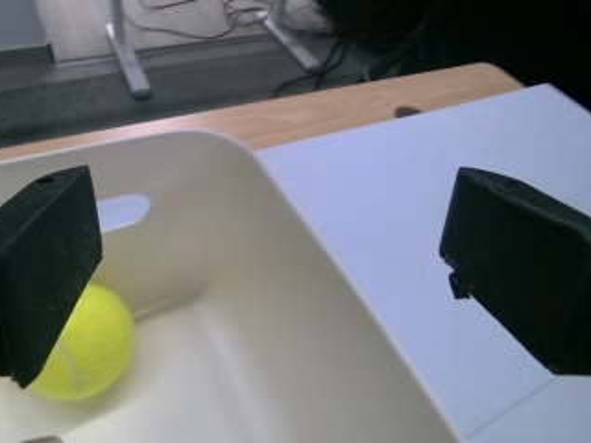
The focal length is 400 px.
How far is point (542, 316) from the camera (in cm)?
6.9
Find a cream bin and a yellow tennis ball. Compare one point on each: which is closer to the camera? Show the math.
Cream bin: at (298, 305), depth ≈ 19.5 cm
Yellow tennis ball: at (84, 355), depth ≈ 21.5 cm
Comparison: 19.5 < 21.5
Closer to the camera: cream bin
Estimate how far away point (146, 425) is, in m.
0.240
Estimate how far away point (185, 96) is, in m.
1.555
